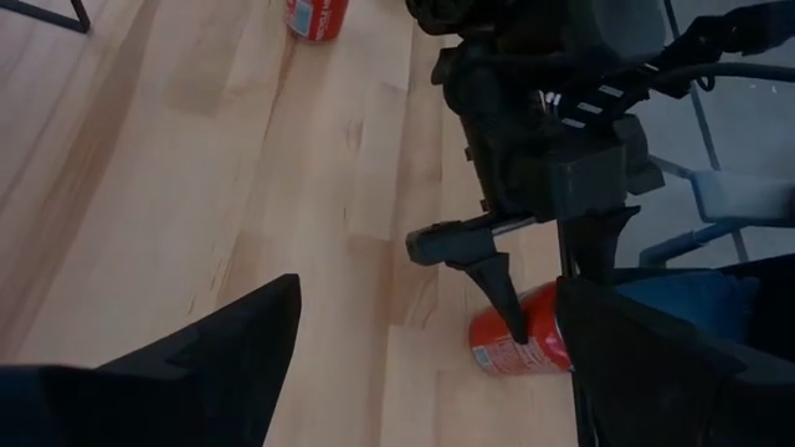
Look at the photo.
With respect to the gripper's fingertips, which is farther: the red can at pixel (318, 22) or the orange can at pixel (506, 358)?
red can
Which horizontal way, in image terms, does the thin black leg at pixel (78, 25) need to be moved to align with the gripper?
right
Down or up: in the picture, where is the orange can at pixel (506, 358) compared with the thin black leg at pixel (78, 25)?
down
